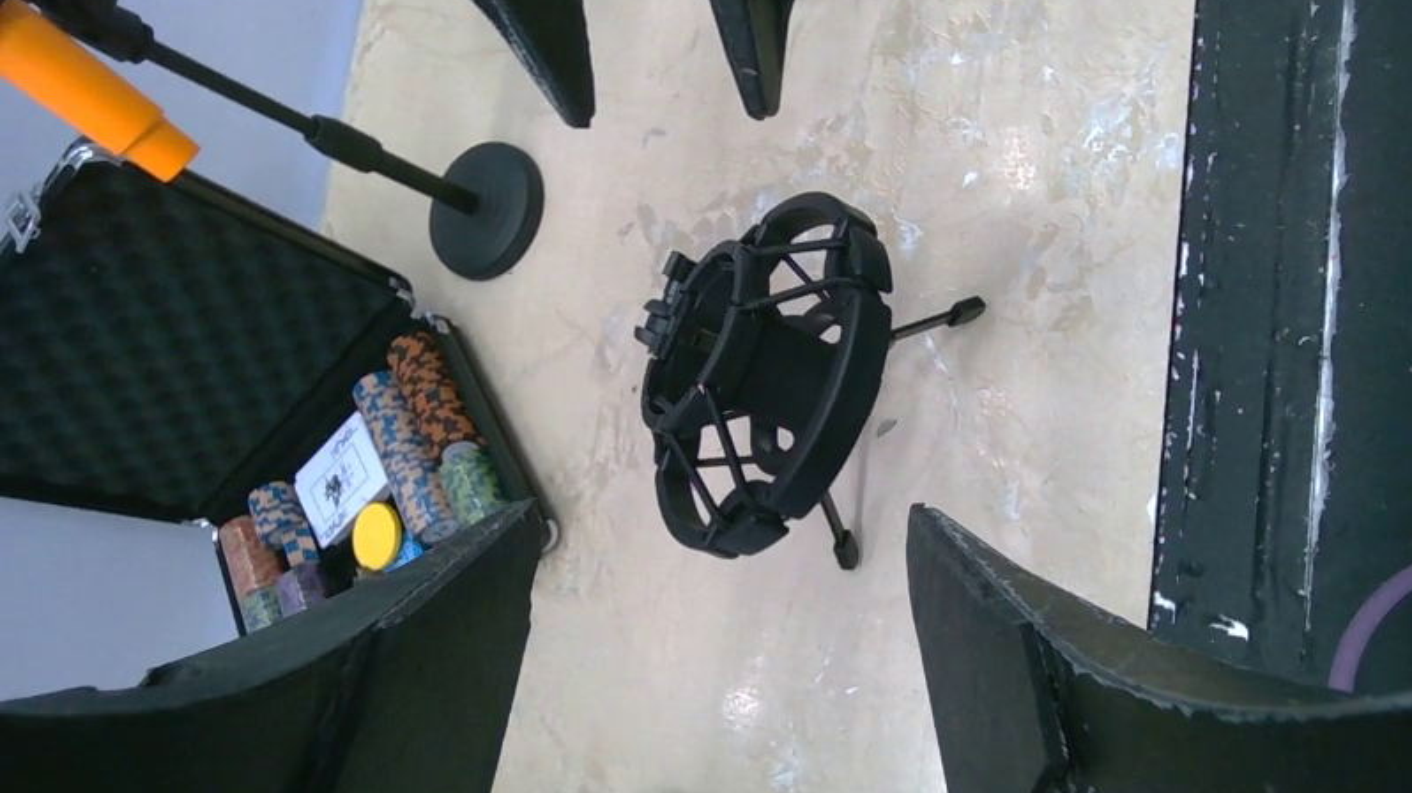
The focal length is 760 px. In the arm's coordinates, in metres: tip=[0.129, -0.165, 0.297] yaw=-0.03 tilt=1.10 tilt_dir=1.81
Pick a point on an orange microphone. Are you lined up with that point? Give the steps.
Orange microphone: pixel (48, 68)
Spot straight below the gripper: (990, 532)
Offset right in the image ≈ -0.339 m
Offset up in the image ≈ 0.195 m
Image right, in the arm's axes = (cos(yaw), sin(yaw)) = (cos(-0.03), sin(-0.03)) = (1.000, -0.030)
Image up, in the arm's axes = (-sin(yaw), cos(yaw)) = (0.030, 1.000)
Move = offset right × image right + offset up × image up = -0.339 × (1.000, -0.030) + 0.195 × (0.030, 1.000) = (-0.333, 0.205) m
Target = tip + move = (0.129, -0.165) + (-0.333, 0.205) = (-0.204, 0.040) m
Distance to move = √((-0.333)² + 0.205²) = 0.391 m
Lined up (within 0.02 m)? 0.391 ≥ 0.02, so no
